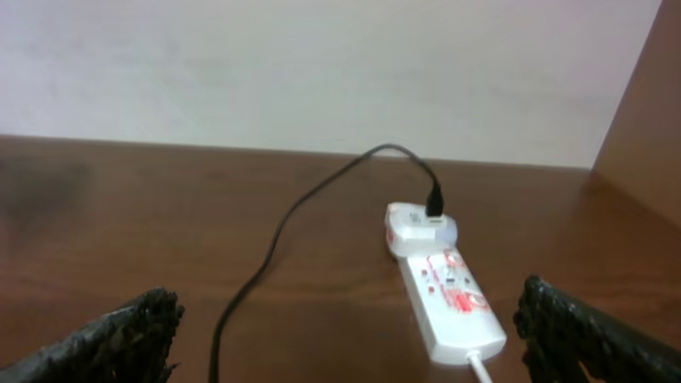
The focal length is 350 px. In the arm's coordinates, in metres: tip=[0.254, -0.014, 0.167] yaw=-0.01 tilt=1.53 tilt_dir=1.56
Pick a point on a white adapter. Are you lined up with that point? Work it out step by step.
White adapter: at (462, 331)
Where the gripper would land if lowered vertically: below the picture
Gap right in the picture ≈ 0.109 m
Gap up in the picture ≈ 0.127 m
Picture right, in the arm's axes = (cos(yaw), sin(yaw)) = (cos(-0.01), sin(-0.01)) = (1.000, -0.010)
Picture up, in the arm's axes = (-sin(yaw), cos(yaw)) = (0.010, 1.000)
Move = gap right · picture right + gap up · picture up = 0.109 · (1.000, -0.010) + 0.127 · (0.010, 1.000) = (0.110, 0.126) m
Goal = tip + move = (0.254, -0.014) + (0.110, 0.126) = (0.364, 0.112) m
Length of the move = √(0.110² + 0.126²) = 0.167 m
Lined up (within 0.02 m)? 0.167 ≥ 0.02, so no
